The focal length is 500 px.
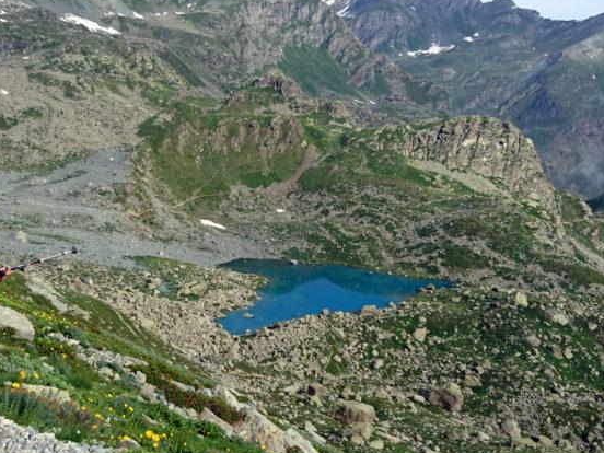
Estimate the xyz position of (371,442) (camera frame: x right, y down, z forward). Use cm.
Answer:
(520, 1693, 3969)

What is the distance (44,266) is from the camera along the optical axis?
71.0 m

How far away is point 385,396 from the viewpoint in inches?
2191

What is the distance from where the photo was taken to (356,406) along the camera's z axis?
143 feet

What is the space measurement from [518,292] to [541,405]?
25239 mm

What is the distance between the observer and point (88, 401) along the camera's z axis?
12.5m

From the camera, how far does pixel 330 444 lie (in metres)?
35.3

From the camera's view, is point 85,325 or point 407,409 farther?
point 407,409

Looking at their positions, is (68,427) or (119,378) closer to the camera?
(68,427)

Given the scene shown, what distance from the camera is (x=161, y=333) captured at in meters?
58.3

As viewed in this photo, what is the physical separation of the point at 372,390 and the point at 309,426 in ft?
65.8

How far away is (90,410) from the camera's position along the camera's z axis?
11546 millimetres

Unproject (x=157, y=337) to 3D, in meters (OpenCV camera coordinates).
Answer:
(-16.02, 12.27, 52.89)

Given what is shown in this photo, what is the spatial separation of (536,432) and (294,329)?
29.3 metres

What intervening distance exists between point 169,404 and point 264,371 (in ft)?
125

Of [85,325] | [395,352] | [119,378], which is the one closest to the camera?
[119,378]

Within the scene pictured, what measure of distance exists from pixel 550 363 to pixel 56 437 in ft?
235

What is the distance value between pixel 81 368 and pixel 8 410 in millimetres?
8626

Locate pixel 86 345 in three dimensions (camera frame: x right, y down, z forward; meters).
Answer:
(-10.45, 5.80, 22.94)

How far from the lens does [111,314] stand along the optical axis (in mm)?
46906

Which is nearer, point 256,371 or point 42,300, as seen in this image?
point 42,300

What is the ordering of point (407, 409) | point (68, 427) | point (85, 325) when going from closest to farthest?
point (68, 427), point (85, 325), point (407, 409)

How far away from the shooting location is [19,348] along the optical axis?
17081mm
